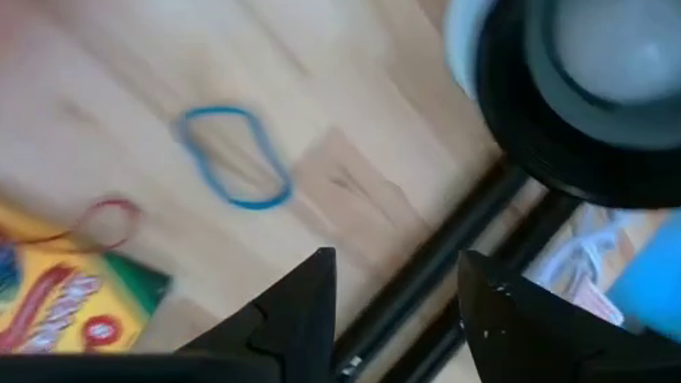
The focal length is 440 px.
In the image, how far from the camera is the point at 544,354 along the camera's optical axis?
0.065 metres

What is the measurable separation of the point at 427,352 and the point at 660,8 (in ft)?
0.797

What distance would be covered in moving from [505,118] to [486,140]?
117 millimetres

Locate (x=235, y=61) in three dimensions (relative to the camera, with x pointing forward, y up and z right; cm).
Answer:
(23.3, 6.9, -5.5)

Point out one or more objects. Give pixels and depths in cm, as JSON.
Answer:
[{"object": "card box", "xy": [22, 286], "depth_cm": 21.3}, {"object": "black frame rail", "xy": [430, 264], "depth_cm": 29.4}, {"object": "blue clip", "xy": [234, 156], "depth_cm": 24.5}]

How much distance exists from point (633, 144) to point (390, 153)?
0.453 feet

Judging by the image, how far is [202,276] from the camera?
0.830 ft

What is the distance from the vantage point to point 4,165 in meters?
0.208

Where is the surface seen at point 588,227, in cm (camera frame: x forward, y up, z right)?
(30.2, -2.6, 17.6)

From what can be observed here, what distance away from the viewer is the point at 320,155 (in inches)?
10.32

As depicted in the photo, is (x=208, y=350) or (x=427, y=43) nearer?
(x=208, y=350)

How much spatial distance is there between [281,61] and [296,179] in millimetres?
67

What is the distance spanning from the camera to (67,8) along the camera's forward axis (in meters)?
0.203

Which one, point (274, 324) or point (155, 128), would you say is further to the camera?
point (155, 128)

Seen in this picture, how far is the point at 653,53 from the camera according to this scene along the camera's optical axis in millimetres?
150

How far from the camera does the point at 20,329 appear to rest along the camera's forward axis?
0.217m

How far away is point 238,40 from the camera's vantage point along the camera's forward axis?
0.759 feet

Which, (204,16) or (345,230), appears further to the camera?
(345,230)
